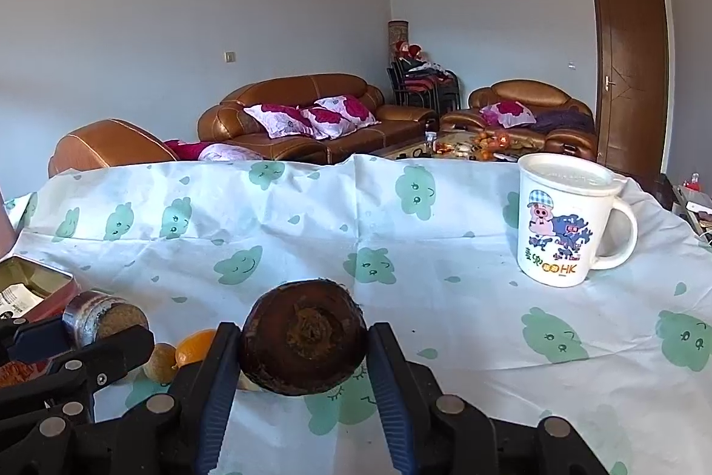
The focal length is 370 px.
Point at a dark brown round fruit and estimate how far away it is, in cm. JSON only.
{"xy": [305, 334], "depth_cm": 11.1}
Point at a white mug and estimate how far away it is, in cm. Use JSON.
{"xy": [568, 198], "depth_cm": 23.0}
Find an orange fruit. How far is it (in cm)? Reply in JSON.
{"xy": [194, 348], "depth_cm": 20.8}
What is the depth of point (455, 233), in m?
0.362
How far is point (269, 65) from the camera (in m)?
3.078
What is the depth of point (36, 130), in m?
1.891
